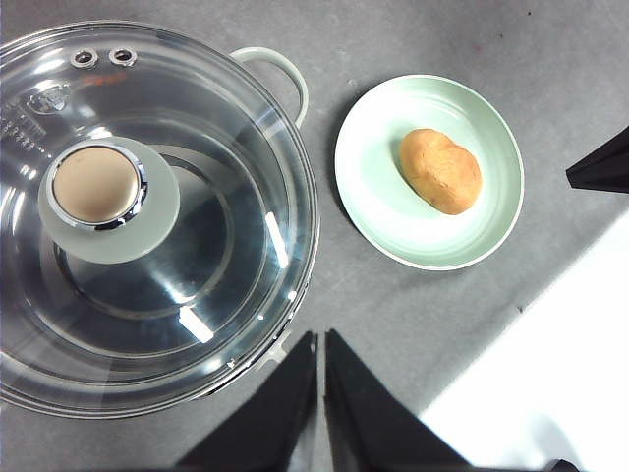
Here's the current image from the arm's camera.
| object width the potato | 6.0 cm |
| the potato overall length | 9.1 cm |
